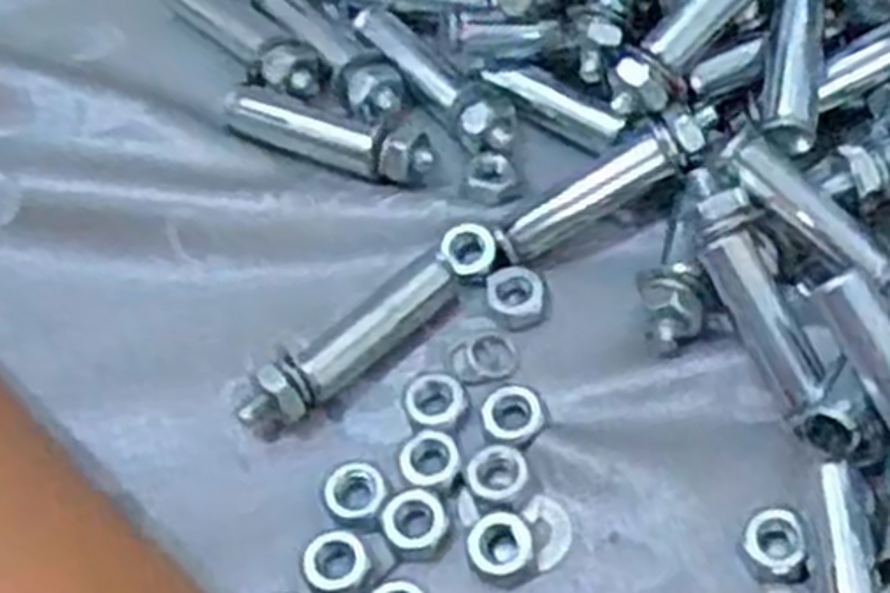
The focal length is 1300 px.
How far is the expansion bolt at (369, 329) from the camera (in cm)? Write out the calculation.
Edges: (241, 424), (499, 235)
Physical span ≈ 6.9 cm
Span in pixels = √((499 - 241)² + (424 - 235)²) = 320 px
Distance = focal length × physical span / span in pixels = 1300 × 6.9 / 320 = 28.0 cm
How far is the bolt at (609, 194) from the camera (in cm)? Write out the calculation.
Edges: (506, 253), (716, 112)
Physical span ≈ 5.6 cm
Span in pixels = √((716 - 506)² + (253 - 112)²) = 253 px
Distance = focal length × physical span / span in pixels = 1300 × 5.6 / 253 = 28.8 cm
